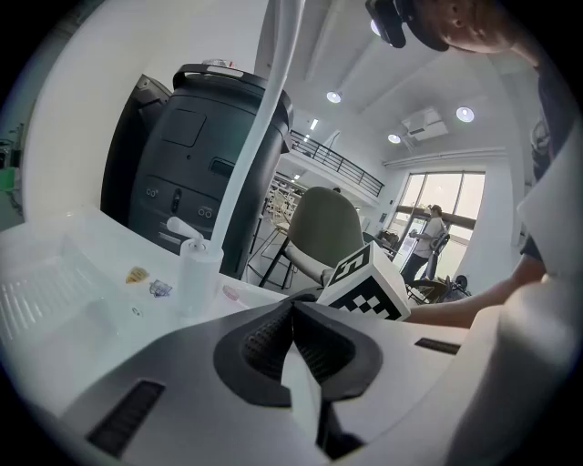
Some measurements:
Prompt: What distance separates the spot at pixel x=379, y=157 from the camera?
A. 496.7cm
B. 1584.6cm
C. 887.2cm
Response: A

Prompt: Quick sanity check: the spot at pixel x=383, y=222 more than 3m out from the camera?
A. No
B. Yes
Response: B

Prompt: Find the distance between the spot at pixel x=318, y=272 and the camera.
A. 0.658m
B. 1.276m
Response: A

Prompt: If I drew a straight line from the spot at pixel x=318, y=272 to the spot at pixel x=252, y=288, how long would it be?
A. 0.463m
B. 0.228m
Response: A

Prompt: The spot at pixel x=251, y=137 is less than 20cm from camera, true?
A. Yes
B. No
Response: A

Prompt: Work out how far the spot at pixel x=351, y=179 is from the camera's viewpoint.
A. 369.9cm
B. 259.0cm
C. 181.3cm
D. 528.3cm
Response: D

